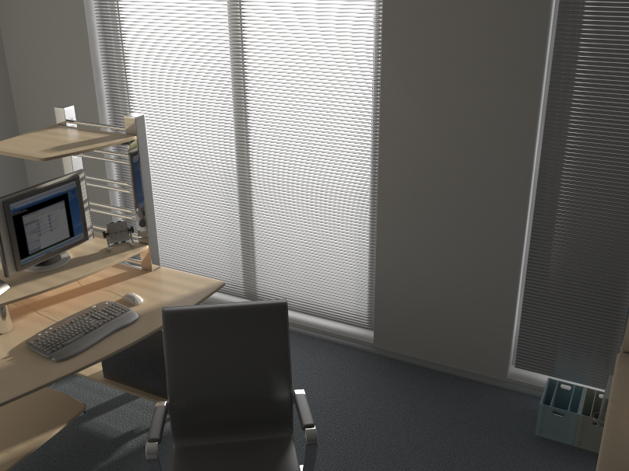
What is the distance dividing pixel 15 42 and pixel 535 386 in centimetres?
399

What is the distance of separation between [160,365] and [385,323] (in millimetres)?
1364

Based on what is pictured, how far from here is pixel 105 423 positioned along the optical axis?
143 inches

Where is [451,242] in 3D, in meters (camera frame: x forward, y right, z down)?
(3.75, 0.74, 0.04)

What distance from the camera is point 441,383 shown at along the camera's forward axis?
155 inches

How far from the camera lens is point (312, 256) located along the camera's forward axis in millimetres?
4275

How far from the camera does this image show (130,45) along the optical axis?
447cm

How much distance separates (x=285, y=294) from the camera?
4.49 meters

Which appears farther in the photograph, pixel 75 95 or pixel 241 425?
pixel 75 95

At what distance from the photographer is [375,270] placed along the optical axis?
403 centimetres

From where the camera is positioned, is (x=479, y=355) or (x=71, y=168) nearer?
(x=71, y=168)

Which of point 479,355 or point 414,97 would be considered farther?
point 479,355

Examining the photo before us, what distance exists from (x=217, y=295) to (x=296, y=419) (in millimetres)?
1390

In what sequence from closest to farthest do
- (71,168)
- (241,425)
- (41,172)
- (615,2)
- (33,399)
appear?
(241,425) < (615,2) < (33,399) < (71,168) < (41,172)

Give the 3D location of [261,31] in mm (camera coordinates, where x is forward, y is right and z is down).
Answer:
(3860, -296, -1151)

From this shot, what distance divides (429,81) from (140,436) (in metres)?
2.33

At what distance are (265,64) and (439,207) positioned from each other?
1.28 m

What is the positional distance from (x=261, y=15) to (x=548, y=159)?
70.8 inches

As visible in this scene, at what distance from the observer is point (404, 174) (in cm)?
372

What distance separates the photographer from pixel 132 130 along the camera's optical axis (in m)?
3.34

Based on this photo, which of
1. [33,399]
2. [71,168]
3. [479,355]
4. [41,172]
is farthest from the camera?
[41,172]

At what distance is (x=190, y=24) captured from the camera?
13.3 ft

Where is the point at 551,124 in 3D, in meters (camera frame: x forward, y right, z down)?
(3.35, 1.14, -0.54)
